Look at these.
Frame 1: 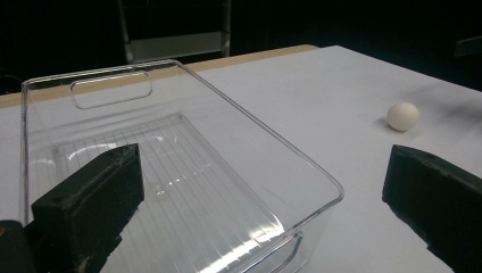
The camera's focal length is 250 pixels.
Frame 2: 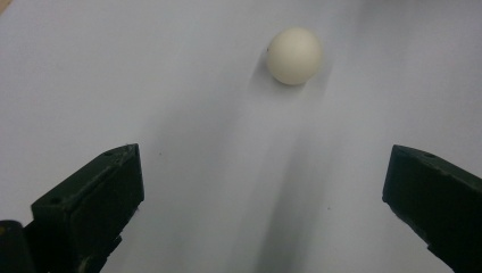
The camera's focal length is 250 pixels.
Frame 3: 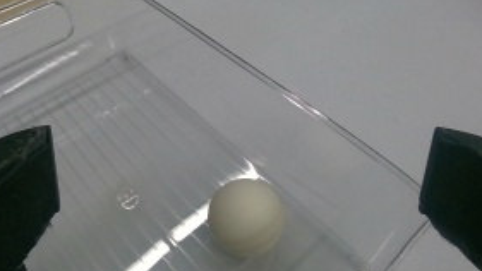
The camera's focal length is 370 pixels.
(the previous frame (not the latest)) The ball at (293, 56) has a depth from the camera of 17 cm.
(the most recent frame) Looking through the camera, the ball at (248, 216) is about 19 cm away.
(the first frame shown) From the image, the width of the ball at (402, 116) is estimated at 4 cm.
